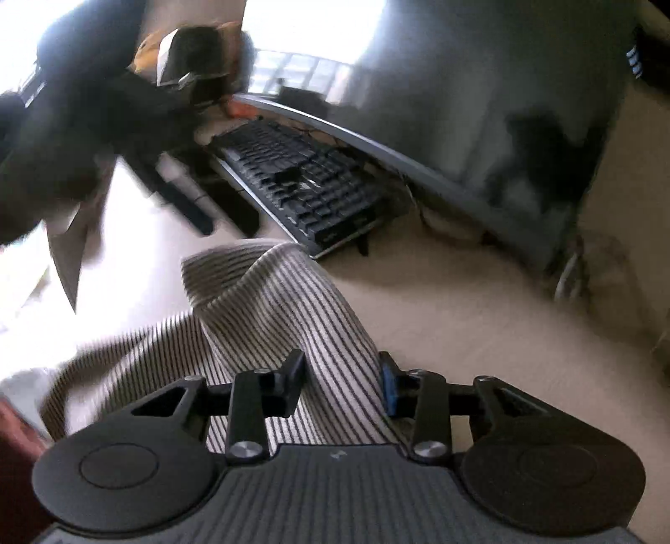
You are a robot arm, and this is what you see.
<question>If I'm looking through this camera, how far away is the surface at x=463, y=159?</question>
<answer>0.237 metres</answer>
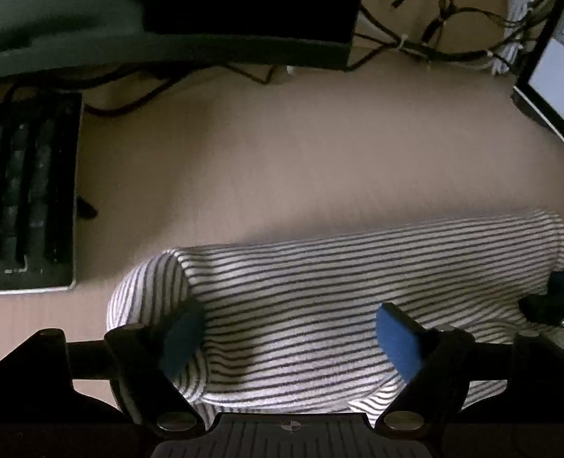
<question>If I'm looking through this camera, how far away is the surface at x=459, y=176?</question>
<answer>0.319 metres</answer>
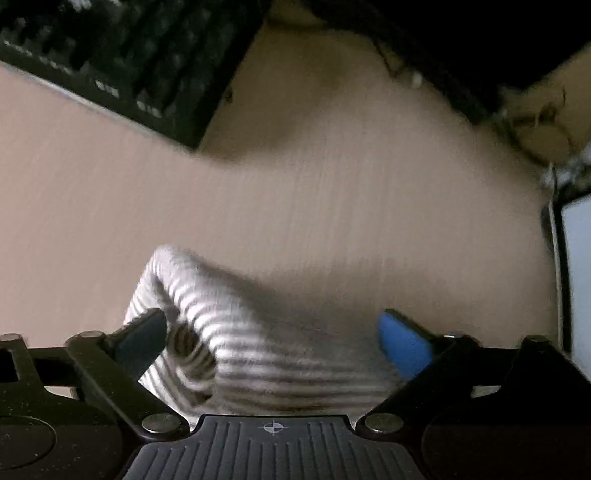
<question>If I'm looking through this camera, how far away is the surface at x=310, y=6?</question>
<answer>0.326 metres</answer>
